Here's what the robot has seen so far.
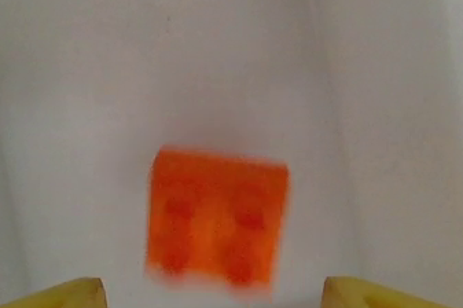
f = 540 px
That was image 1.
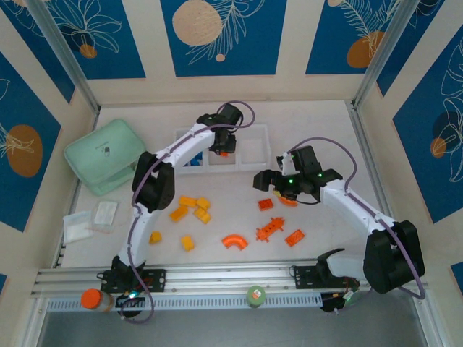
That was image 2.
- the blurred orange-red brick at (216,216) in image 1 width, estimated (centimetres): 3.2
